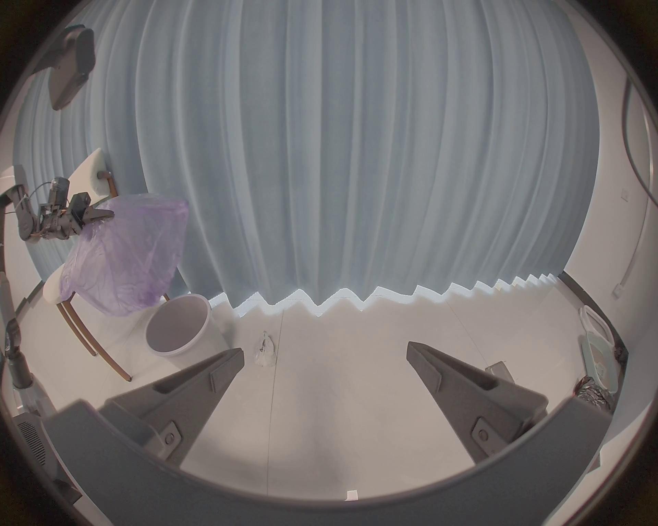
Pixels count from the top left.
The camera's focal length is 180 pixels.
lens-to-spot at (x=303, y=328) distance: 0.686m.
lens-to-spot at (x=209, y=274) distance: 0.706m.
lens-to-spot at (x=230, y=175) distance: 0.501m.
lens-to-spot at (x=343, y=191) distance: 0.525m.
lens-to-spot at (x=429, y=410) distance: 0.401m.
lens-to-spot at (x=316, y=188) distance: 0.477m.
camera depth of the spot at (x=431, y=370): 0.071m.
